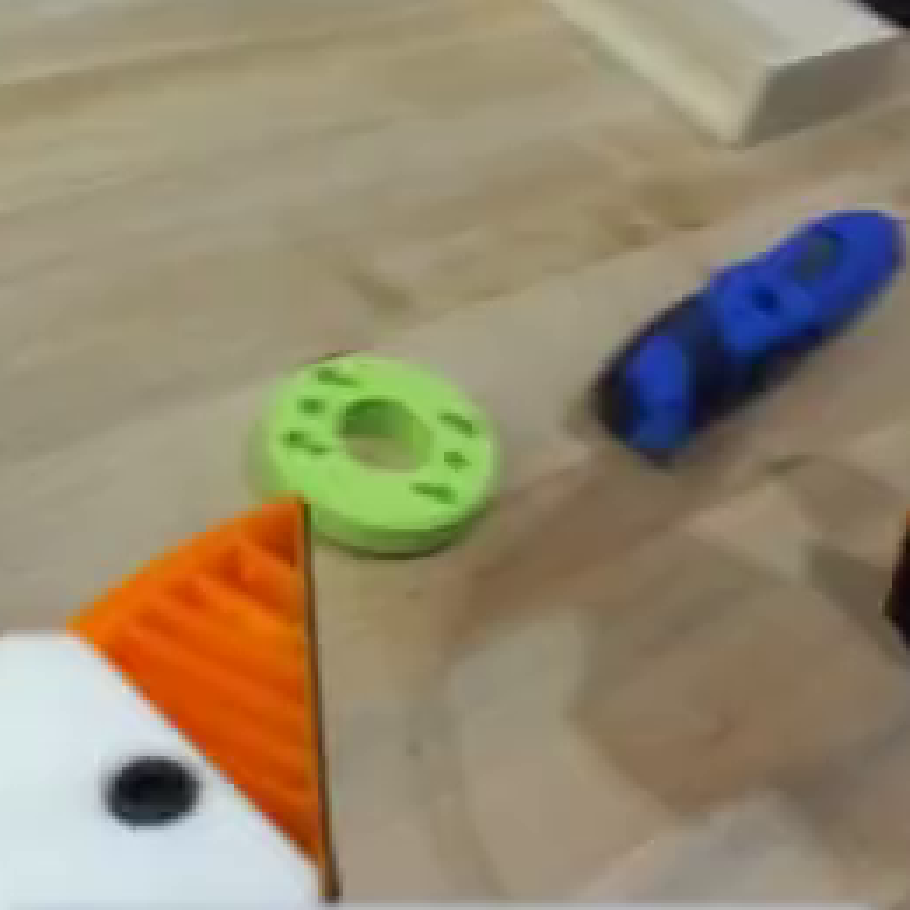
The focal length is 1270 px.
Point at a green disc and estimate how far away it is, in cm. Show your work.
Position in the image: (376, 446)
Edges: (271, 402), (481, 507)
Size in pixels = sqrt((481 - 271)^2 + (507 - 402)^2) = 235 px
Physical size ≈ 8.8 cm
Distance from the camera = focal length * physical size / size in pixels = 1270 * 8.8 / 235 = 47.6 cm
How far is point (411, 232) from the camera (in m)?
0.600
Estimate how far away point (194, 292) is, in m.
0.547
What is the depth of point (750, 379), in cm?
53.0
